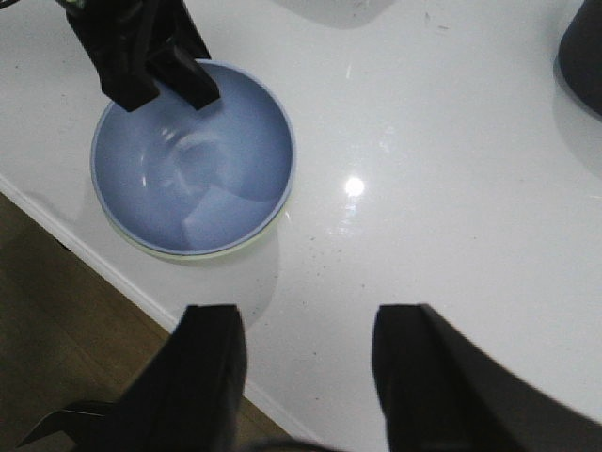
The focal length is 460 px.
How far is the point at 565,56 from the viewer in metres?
0.450

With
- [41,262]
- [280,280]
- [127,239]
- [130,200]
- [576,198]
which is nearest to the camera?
[127,239]

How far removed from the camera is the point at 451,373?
0.087 m

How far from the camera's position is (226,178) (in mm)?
364

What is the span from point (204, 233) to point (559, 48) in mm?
398

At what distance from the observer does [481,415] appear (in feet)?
0.248

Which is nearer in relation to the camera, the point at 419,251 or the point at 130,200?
the point at 130,200

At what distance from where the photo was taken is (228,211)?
0.352 meters

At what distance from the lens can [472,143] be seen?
0.417 meters

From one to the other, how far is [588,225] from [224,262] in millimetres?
295

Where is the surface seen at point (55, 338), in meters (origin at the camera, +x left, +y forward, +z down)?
(0.540, 1.043, 0.275)

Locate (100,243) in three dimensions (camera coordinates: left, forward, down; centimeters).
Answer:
(15.4, 36.2, 2.2)

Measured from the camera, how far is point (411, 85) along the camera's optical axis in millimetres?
449

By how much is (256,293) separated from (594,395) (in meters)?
0.243

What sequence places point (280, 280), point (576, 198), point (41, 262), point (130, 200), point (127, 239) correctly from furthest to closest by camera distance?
point (41, 262)
point (576, 198)
point (280, 280)
point (130, 200)
point (127, 239)

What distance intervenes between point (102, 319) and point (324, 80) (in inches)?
33.88

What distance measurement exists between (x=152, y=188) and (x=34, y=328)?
0.899 meters

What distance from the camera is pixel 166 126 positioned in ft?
1.151

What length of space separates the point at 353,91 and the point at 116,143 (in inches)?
8.86

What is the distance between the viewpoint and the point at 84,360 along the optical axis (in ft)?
3.354

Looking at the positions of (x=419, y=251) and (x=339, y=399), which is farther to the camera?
(x=419, y=251)

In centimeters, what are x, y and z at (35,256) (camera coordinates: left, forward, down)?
(63.7, 113.4, 10.0)
